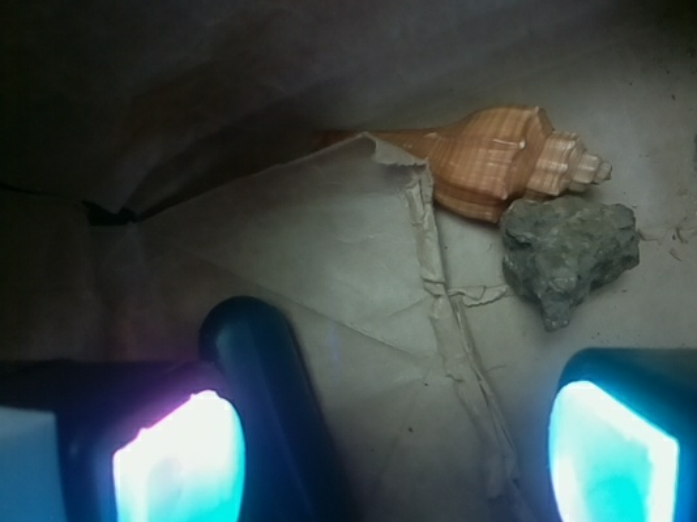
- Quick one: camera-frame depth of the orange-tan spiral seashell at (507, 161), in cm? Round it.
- The distance between the lens and the orange-tan spiral seashell at (507, 161) is 11 cm.
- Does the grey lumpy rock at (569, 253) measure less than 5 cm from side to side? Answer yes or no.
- Yes
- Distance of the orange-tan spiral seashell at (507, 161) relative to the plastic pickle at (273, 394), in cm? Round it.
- The orange-tan spiral seashell at (507, 161) lies at a distance from the plastic pickle at (273, 394) of about 9 cm.
